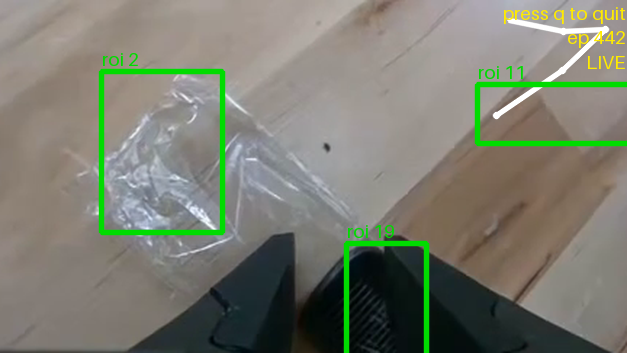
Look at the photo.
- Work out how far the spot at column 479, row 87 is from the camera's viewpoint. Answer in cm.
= 10.3
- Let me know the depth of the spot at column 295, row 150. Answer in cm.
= 8.9
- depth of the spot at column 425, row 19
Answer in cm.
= 10.1
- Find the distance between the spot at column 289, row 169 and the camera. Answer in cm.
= 8.9
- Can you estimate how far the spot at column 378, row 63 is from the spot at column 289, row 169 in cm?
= 2.9
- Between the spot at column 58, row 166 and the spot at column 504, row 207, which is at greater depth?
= spot at column 504, row 207
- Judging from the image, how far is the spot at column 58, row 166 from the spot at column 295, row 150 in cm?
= 4.2
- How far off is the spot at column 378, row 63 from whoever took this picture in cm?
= 9.6
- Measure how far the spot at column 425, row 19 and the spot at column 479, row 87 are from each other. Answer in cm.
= 1.9
